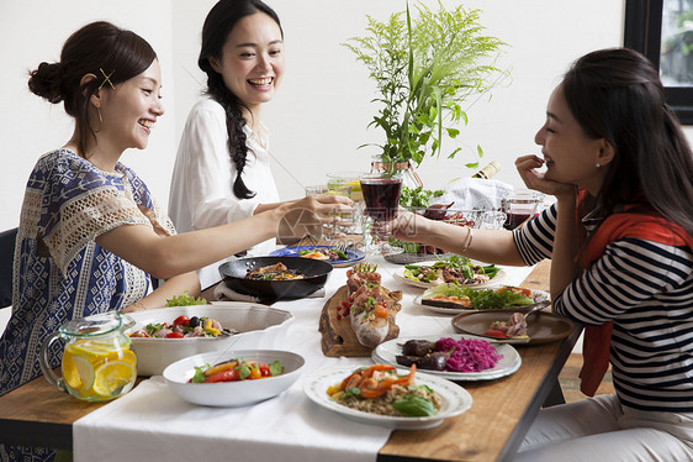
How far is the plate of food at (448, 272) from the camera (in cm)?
213.5
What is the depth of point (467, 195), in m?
2.863
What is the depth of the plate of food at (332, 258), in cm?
240.6
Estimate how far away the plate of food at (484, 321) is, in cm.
163.0
